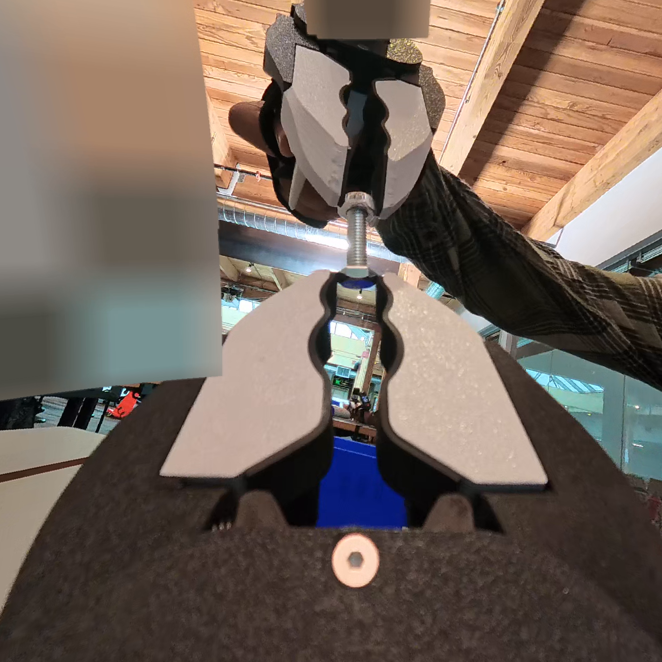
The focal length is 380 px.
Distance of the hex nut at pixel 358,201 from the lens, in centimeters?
13.6
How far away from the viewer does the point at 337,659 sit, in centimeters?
4.4
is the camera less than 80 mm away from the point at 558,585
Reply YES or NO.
YES
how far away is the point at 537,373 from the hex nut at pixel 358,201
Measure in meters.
4.666
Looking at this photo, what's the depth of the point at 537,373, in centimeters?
412.9
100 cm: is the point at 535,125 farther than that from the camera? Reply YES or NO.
YES
